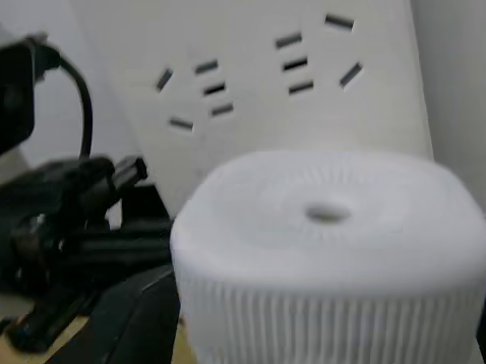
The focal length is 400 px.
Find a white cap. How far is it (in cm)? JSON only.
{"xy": [332, 270], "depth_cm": 6.1}
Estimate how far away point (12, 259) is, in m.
0.130
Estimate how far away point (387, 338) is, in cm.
6.2
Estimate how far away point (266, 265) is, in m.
0.062
